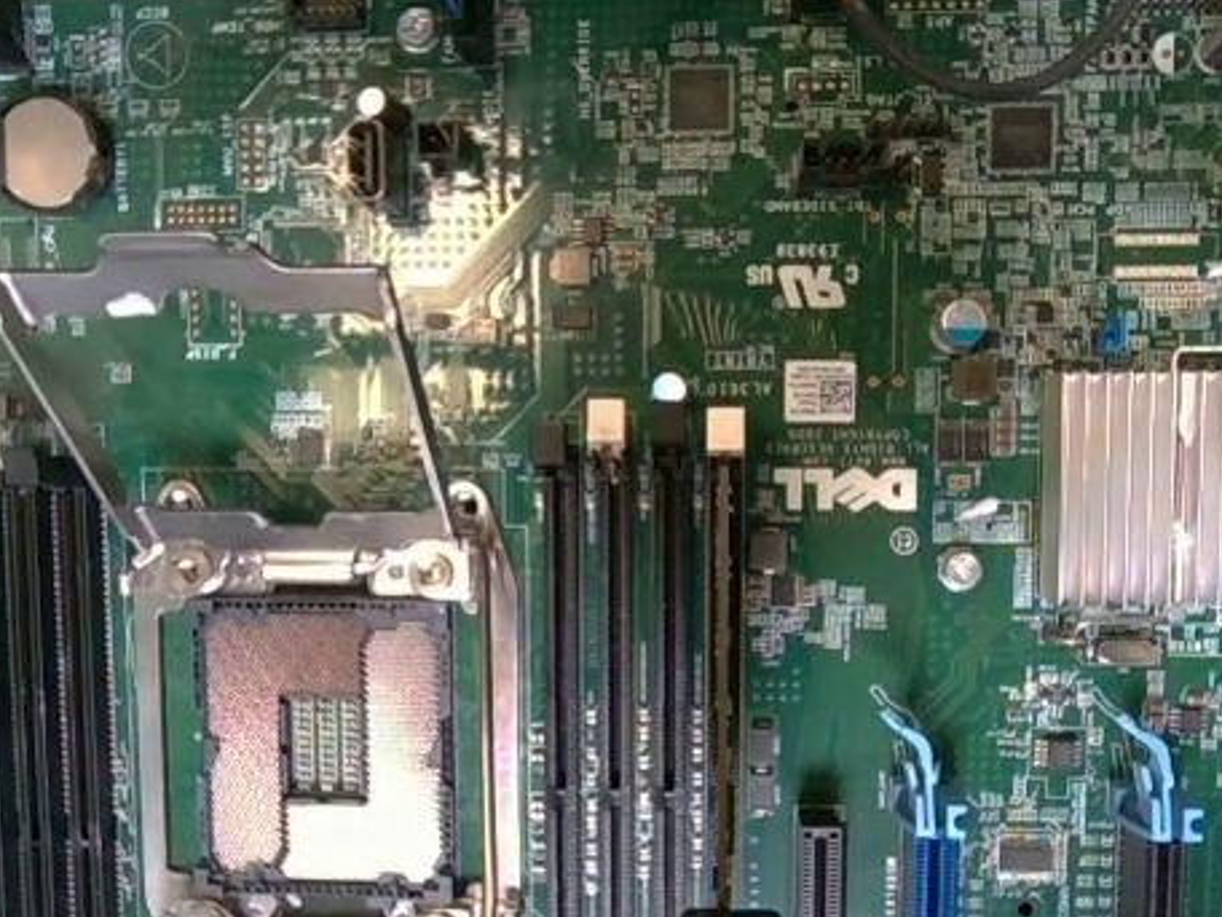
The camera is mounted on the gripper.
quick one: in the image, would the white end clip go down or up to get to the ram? down
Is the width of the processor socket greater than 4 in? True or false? false
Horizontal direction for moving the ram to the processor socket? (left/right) left
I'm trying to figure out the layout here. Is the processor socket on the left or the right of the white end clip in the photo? left
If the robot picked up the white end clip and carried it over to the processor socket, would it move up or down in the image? down
